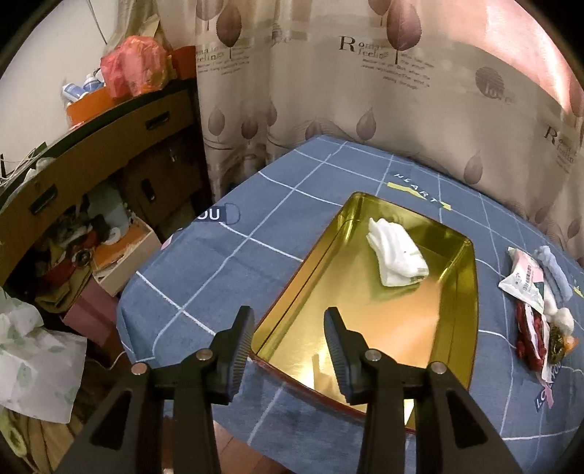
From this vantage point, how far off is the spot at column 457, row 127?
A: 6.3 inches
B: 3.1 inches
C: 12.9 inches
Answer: C
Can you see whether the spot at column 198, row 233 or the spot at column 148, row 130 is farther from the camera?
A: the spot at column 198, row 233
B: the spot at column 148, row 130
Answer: B
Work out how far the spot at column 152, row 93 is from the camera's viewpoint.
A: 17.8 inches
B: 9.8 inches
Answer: A
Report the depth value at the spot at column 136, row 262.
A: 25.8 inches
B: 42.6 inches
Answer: A
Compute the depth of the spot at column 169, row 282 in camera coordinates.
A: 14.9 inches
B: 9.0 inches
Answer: B
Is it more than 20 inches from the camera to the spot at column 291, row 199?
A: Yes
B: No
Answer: B
